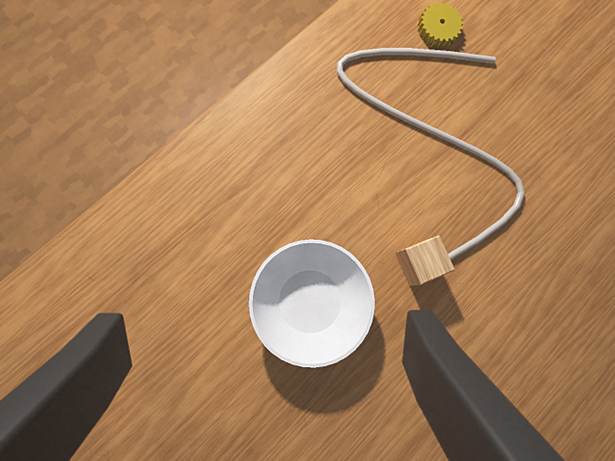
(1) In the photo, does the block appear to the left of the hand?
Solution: No.
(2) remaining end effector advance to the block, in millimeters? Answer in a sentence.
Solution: The remaining forward travel before the fingers are even with the block is 225 mm.
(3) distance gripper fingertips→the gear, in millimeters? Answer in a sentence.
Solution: From the fingertips, the distance to the gear comes to 430 mm.
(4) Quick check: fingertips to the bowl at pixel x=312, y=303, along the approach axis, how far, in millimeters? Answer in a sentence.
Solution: The along-axis distance from the fingertips to the bowl works out to 229 mm.
